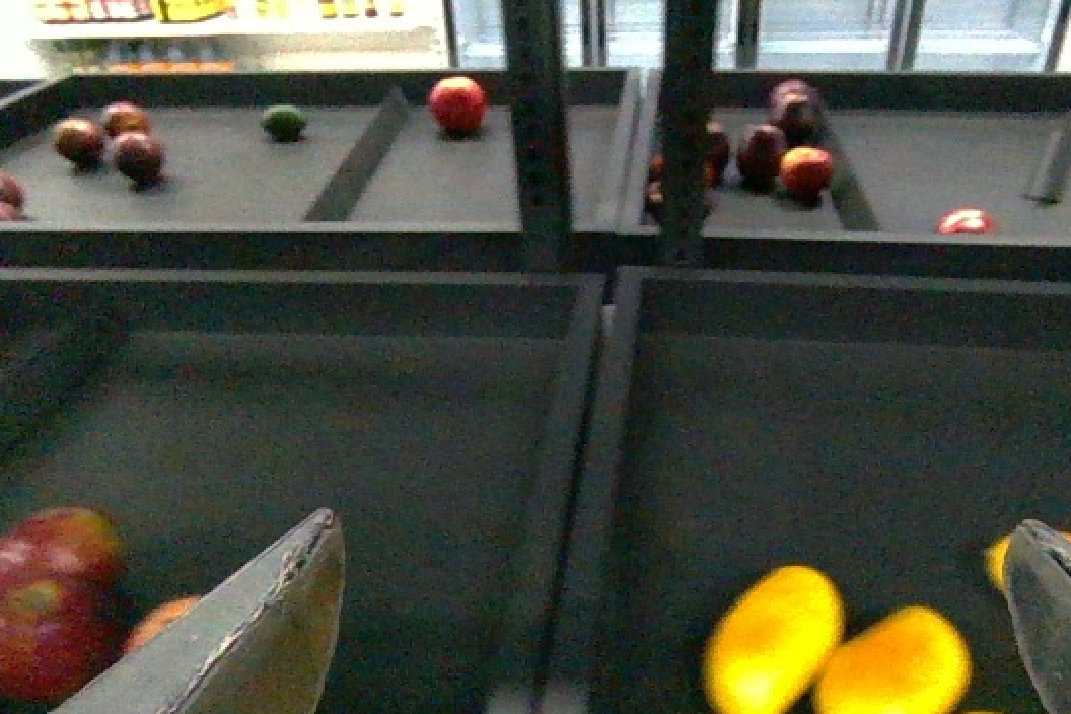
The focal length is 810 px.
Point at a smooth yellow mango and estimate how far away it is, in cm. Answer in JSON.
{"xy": [765, 650], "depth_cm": 47.6}
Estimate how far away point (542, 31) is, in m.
0.73
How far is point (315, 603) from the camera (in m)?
0.09
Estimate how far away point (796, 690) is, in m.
0.48
